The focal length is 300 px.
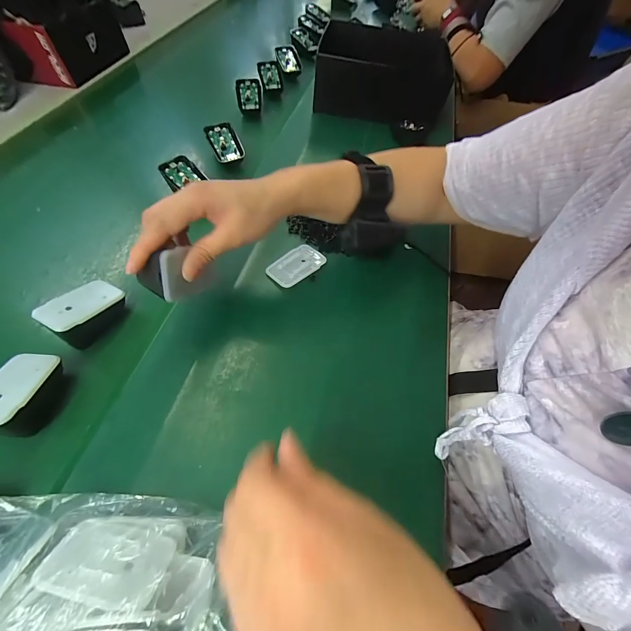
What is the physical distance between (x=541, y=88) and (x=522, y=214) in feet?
2.803

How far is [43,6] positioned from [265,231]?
0.654 metres

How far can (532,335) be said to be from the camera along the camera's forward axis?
0.216m

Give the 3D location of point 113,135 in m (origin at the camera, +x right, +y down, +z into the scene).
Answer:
(-0.395, -0.353, 0.595)

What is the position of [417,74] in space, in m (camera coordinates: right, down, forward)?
(0.172, -0.407, 0.513)

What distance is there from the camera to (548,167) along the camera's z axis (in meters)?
0.231

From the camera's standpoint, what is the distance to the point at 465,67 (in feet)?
2.178

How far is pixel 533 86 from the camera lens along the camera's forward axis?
0.804 meters

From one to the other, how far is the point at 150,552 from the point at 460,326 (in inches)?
14.79

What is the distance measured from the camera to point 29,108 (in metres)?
0.513

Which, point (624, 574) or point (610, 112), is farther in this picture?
point (610, 112)

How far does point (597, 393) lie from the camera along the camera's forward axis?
0.178 m

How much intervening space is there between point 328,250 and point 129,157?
0.528 meters

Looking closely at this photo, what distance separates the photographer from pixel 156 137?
2.280 ft

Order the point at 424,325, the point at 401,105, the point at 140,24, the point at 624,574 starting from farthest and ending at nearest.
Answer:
the point at 140,24
the point at 401,105
the point at 424,325
the point at 624,574

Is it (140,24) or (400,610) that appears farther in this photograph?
(140,24)

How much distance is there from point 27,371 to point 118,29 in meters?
0.692

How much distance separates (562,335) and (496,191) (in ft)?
0.479

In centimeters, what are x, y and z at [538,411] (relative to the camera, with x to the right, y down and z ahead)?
(15.3, 6.6, 20.8)

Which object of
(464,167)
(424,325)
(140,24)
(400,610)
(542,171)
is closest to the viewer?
(400,610)

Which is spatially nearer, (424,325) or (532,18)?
(424,325)

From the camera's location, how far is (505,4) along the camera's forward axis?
0.596 metres

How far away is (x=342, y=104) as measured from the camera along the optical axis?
0.532 meters
